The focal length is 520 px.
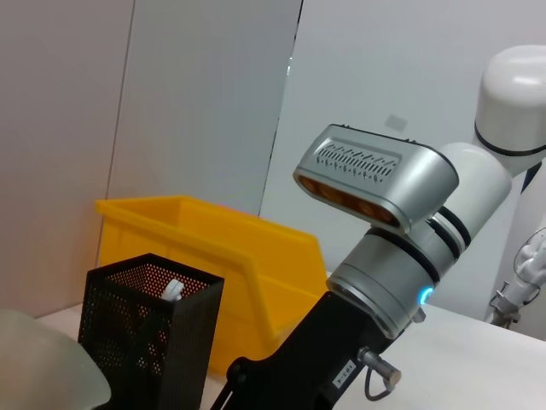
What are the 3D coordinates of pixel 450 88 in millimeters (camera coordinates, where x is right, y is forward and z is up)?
(276, 791, 179)

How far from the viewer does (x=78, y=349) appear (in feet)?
1.161

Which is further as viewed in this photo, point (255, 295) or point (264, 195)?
point (264, 195)

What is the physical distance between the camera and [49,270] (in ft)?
1.663

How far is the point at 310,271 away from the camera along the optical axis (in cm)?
54.6

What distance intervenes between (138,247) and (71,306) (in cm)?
11.8

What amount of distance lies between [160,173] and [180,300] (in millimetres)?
315

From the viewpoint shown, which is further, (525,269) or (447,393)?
(525,269)

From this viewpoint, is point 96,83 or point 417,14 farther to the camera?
point 417,14

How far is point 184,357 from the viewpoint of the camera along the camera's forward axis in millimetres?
363

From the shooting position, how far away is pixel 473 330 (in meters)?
0.722

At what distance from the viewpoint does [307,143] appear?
2.880ft

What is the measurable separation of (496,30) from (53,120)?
62.7 cm

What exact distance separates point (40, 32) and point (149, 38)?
13.9cm

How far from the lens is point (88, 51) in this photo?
48.1 centimetres

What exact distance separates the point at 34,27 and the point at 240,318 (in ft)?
0.963

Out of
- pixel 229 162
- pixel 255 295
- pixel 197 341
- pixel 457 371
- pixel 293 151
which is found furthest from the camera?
pixel 293 151

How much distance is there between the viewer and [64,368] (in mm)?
351

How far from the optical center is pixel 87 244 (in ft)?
1.787

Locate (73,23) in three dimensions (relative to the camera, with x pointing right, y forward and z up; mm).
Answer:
(-169, 460, 161)

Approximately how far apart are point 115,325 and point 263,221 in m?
0.253

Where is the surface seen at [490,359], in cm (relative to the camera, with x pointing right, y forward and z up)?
(27.1, 63.7, -18.5)

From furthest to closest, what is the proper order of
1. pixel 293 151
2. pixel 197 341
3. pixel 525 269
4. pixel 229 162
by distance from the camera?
pixel 525 269, pixel 293 151, pixel 229 162, pixel 197 341
